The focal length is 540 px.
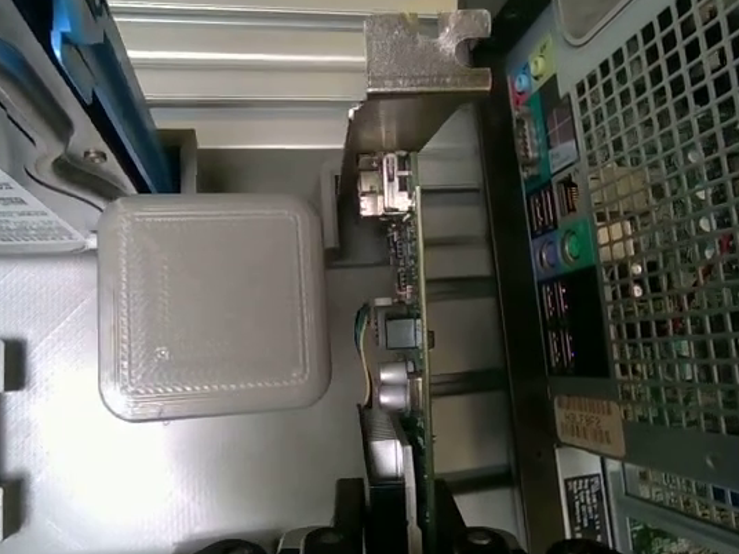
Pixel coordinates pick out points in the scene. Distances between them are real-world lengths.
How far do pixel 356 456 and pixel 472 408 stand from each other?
5.2cm

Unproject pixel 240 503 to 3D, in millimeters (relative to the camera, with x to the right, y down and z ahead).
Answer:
(-46, 82, 191)

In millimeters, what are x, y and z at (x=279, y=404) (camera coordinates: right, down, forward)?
(-11, 16, 68)

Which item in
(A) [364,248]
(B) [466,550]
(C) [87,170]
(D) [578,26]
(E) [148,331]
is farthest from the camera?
(A) [364,248]

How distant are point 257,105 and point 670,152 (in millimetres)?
153

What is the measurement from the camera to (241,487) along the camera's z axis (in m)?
0.19

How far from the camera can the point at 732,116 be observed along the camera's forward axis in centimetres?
12.8

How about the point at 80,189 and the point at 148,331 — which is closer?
the point at 148,331

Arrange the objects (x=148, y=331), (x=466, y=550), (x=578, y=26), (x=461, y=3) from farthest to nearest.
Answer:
(x=461, y=3)
(x=578, y=26)
(x=466, y=550)
(x=148, y=331)

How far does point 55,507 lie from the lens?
17.8cm

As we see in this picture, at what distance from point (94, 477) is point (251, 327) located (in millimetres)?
154

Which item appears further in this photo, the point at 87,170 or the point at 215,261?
the point at 87,170

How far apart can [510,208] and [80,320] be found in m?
0.17

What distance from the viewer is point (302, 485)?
0.20 m

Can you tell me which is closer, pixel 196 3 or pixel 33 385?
pixel 33 385

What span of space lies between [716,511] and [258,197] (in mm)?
156

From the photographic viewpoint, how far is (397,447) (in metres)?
0.12

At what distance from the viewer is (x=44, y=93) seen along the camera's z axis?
0.09m

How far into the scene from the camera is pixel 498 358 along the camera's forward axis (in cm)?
22.5

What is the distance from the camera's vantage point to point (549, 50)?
198 millimetres

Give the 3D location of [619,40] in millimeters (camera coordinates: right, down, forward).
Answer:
(74, -70, 164)

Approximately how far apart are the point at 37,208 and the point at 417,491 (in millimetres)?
117

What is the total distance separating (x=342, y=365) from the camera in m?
0.21
